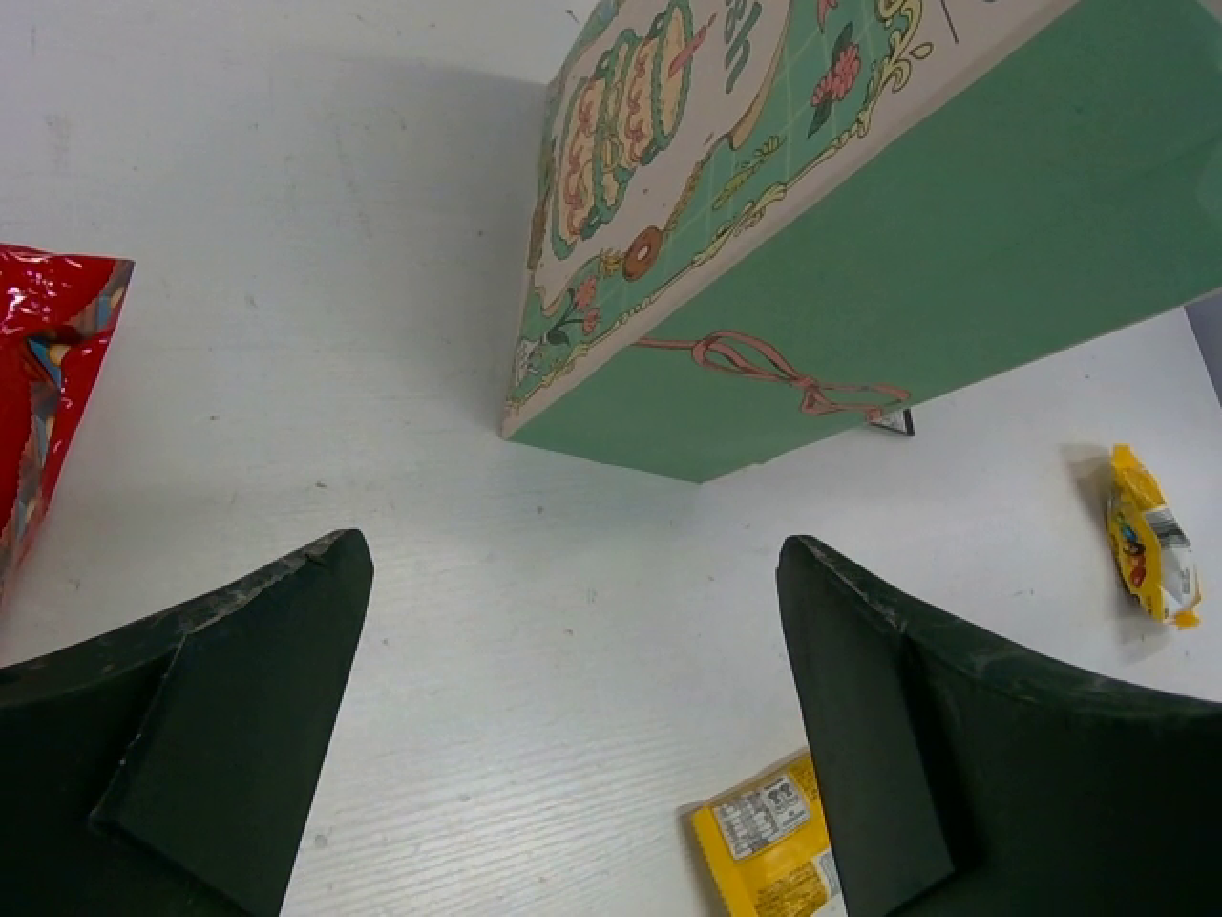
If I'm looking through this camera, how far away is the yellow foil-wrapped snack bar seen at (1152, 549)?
roughly 0.500 m
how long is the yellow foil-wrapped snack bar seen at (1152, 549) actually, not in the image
roughly 0.124 m
